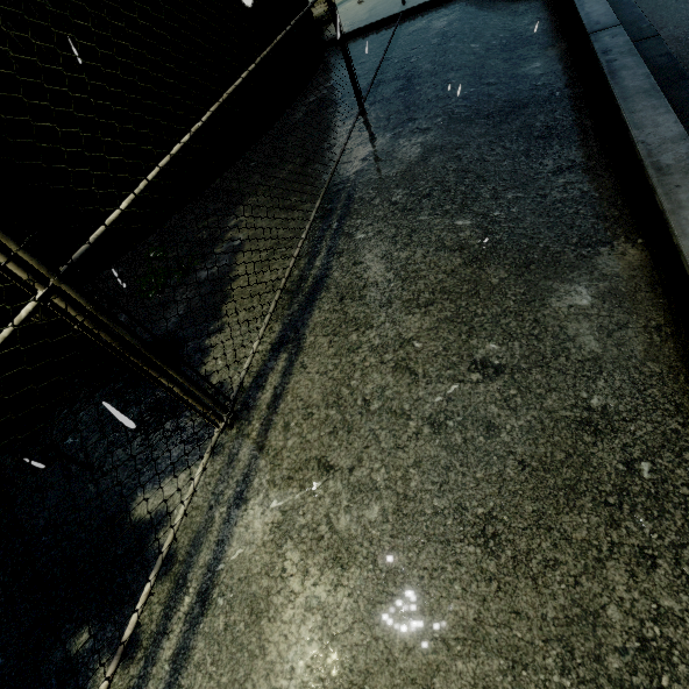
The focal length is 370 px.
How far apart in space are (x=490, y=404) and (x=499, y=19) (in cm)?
794

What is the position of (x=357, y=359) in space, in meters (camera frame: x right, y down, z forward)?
(0.10, 0.11, 2.80)

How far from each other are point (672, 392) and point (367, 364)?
6.09 ft

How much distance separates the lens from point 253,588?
6.82ft

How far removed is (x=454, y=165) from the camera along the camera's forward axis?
13.2 ft

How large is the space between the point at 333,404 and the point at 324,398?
0.10 m

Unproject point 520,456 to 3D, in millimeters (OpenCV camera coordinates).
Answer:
(1018, 647, 2137)

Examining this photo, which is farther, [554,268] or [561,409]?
[554,268]

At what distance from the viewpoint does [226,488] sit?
253 centimetres

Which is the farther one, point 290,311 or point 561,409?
point 290,311

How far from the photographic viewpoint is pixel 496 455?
2.16m

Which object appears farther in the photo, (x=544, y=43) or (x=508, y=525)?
(x=544, y=43)

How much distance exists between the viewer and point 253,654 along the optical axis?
1887 millimetres

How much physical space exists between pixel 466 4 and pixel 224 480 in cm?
963

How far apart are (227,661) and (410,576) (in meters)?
1.02

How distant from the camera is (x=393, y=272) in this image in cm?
324

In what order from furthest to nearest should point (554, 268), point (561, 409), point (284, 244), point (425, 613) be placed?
point (284, 244) → point (554, 268) → point (561, 409) → point (425, 613)

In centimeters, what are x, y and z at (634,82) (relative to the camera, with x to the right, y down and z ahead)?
(270, -244, 340)

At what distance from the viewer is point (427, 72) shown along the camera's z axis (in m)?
5.76

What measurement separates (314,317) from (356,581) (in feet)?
6.56

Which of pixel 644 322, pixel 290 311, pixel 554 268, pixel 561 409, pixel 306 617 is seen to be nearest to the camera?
pixel 306 617

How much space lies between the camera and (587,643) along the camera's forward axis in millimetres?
1596

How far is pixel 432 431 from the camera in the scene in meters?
2.30
